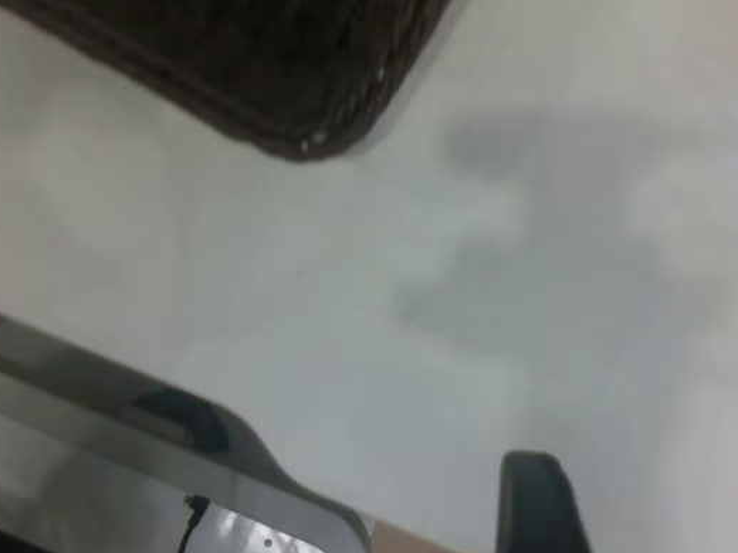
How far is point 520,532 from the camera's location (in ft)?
0.328

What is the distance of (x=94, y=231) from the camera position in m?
0.457

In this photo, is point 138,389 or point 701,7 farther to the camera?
point 138,389

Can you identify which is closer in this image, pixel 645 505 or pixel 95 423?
pixel 645 505

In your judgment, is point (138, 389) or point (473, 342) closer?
point (473, 342)

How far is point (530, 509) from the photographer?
0.344 feet

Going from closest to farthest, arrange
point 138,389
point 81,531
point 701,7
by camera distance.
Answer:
point 701,7, point 81,531, point 138,389

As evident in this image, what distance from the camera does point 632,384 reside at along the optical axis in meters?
0.454

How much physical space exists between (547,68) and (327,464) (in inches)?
9.28

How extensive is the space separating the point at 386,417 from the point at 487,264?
98 millimetres

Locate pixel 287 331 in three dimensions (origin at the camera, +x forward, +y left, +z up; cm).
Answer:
(45.9, 4.4, -2.9)

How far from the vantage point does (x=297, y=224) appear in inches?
17.78

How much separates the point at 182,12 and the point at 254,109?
0.288ft

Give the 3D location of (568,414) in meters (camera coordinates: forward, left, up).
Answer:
(0.457, -0.105, -0.073)

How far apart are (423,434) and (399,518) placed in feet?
0.162

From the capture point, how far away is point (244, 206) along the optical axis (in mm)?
451

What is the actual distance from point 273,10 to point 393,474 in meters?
0.246

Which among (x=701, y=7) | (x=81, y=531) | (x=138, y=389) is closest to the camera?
(x=701, y=7)

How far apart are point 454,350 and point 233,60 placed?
0.615 ft

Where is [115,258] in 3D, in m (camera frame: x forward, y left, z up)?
(0.459, 0.135, 0.009)

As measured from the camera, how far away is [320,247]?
45.3 cm

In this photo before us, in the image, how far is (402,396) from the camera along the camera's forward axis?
46.1 centimetres

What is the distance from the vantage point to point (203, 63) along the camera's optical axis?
353mm
